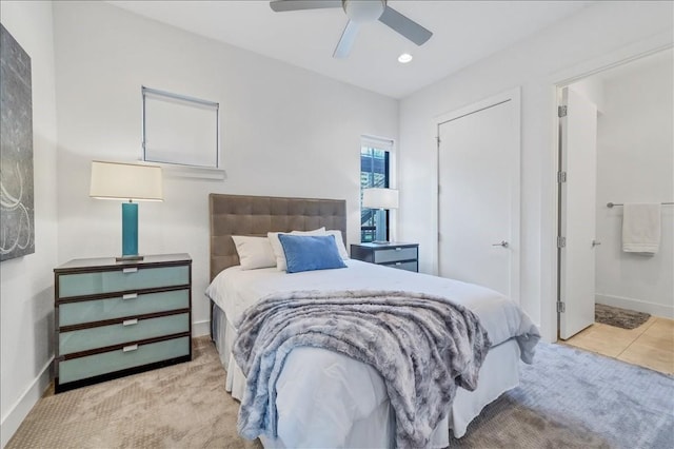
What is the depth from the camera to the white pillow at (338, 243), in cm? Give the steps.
Edges: (330, 229), (349, 258)
Real size across the view ~ 37.0 cm
Size in the image = sqrt((349 - 330)**2 + (258 - 229)**2) = 35 px
Focal length ~ 290 px
Depth = focal length * real size / size in the image = 290 * 37.0 / 35 = 306.6 cm
